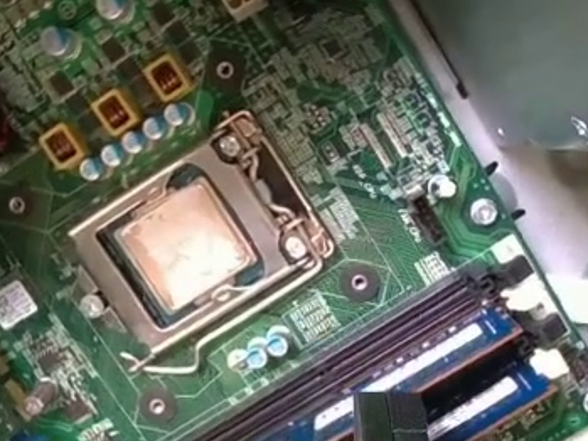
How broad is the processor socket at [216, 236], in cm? 6.6 centimetres
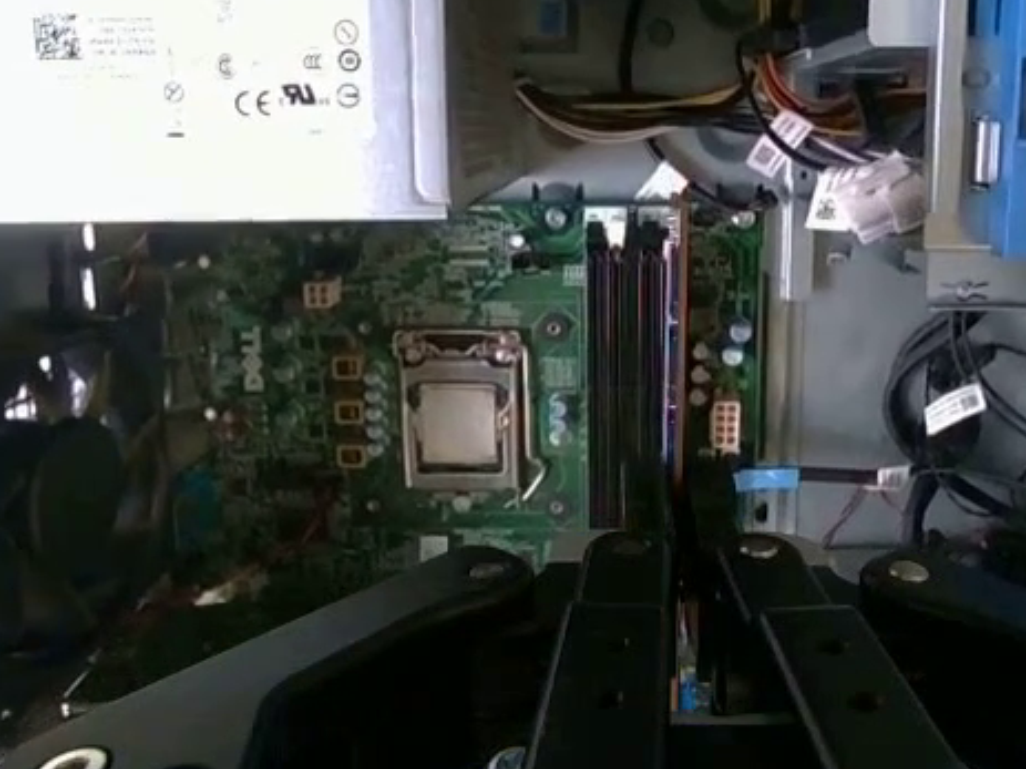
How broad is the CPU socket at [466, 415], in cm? 5.0 centimetres
